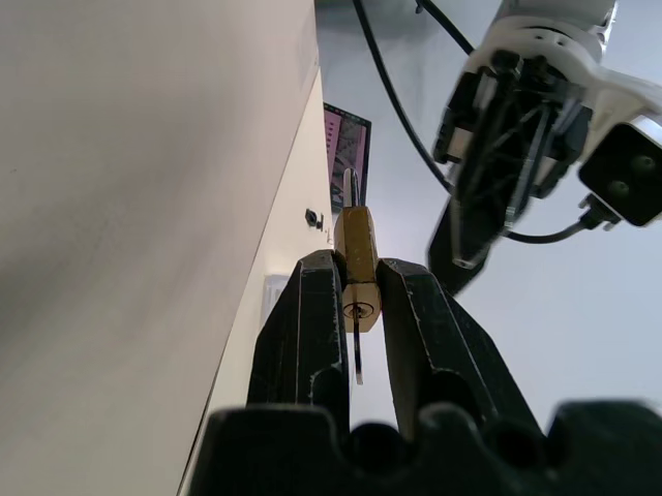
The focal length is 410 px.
Does the spot at (153, 212) lie beyond 40 cm of the camera?
A: No
B: Yes
A
Does the spot at (434, 341) lie beyond 20 cm of the camera?
A: No
B: Yes
A
Does the spot at (176, 254) lie beyond 10 cm of the camera?
A: Yes
B: No
A
Does the spot at (267, 217) lie beyond 19 cm of the camera?
A: No
B: Yes
B
